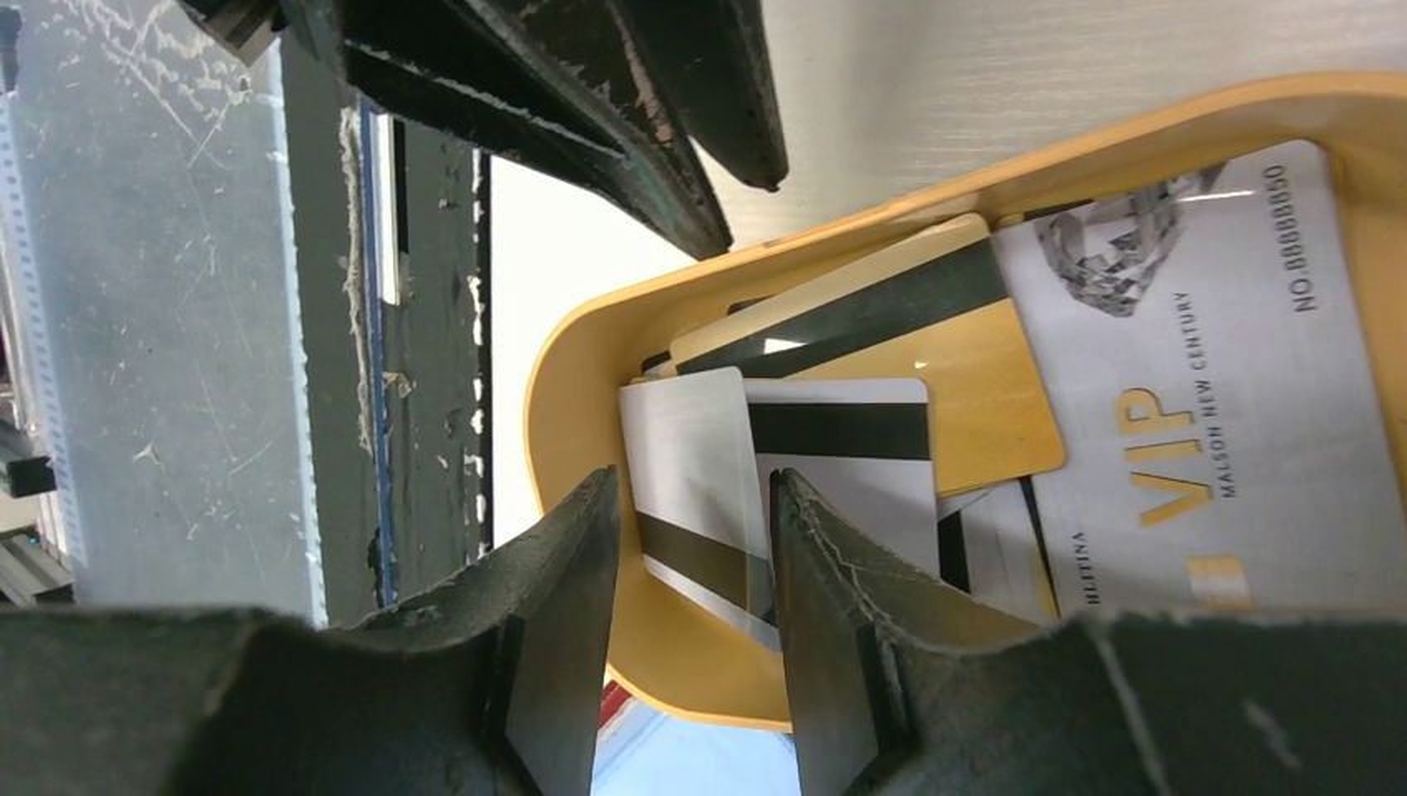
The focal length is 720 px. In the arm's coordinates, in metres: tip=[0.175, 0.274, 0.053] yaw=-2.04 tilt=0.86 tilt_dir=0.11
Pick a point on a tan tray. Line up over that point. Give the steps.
Tan tray: at (686, 662)
Going straight down, the gripper lands at: (745, 455)
Error right in the image ≈ -0.012 m
Error up in the image ≈ -0.053 m
Image right, in the arm's axes = (cos(yaw), sin(yaw)) = (cos(-2.04), sin(-2.04)) = (-0.452, -0.892)
Image up, in the arm's axes = (-sin(yaw), cos(yaw)) = (0.892, -0.452)
Move = error right × image right + error up × image up = -0.012 × (-0.452, -0.892) + (-0.053) × (0.892, -0.452) = (-0.042, 0.035) m
New position = tip + move = (0.175, 0.274) + (-0.042, 0.035) = (0.133, 0.309) m
Distance to move = √((-0.042)² + 0.035²) = 0.055 m
Lined up to begin with (within 0.02 m)? 0.055 ≥ 0.02, so no
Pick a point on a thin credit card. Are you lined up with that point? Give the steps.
Thin credit card: at (906, 314)
Going straight down, the gripper lands at: (745, 455)
Error right in the image ≈ 0.032 m
Error up in the image ≈ 0.033 m
Image right, in the arm's axes = (cos(yaw), sin(yaw)) = (cos(-2.04), sin(-2.04)) = (-0.452, -0.892)
Image up, in the arm's axes = (-sin(yaw), cos(yaw)) = (0.892, -0.452)
Move = error right × image right + error up × image up = 0.032 × (-0.452, -0.892) + 0.033 × (0.892, -0.452) = (0.015, -0.043) m
New position = tip + move = (0.175, 0.274) + (0.015, -0.043) = (0.190, 0.231) m
Distance to move = √(0.015² + (-0.043)²) = 0.046 m
Lined up (within 0.02 m)? 0.046 ≥ 0.02, so no
